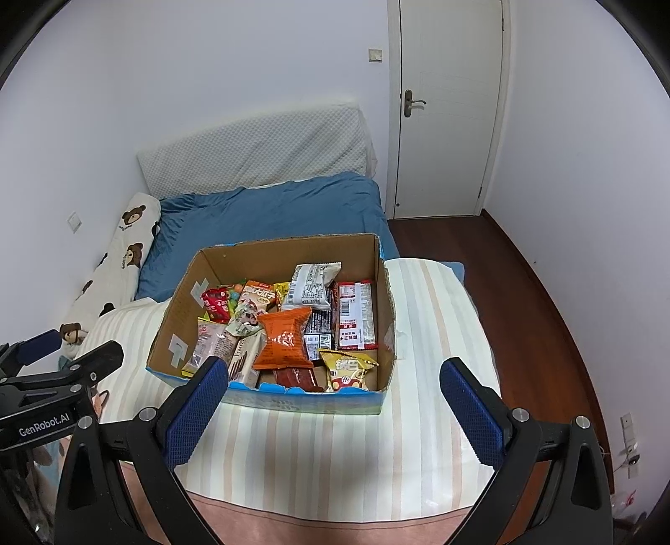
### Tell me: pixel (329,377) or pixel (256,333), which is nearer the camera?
pixel (329,377)

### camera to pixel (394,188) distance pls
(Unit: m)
1.81

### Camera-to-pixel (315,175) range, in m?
1.60

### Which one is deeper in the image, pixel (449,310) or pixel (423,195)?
pixel (423,195)

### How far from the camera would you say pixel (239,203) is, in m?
1.43

